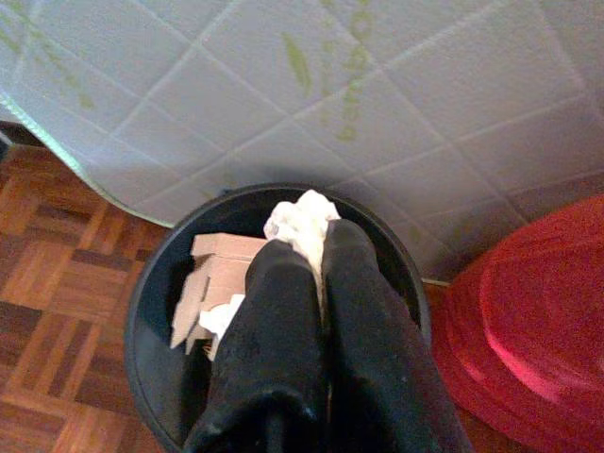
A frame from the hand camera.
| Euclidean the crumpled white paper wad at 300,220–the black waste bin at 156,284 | 14 inches |
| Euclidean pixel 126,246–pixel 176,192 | 10 inches |
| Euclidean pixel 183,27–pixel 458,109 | 9 inches |
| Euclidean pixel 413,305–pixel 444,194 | 5 inches |
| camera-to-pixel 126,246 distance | 29 inches |
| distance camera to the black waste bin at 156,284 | 16 inches |
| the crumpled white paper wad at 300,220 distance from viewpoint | 4 inches |
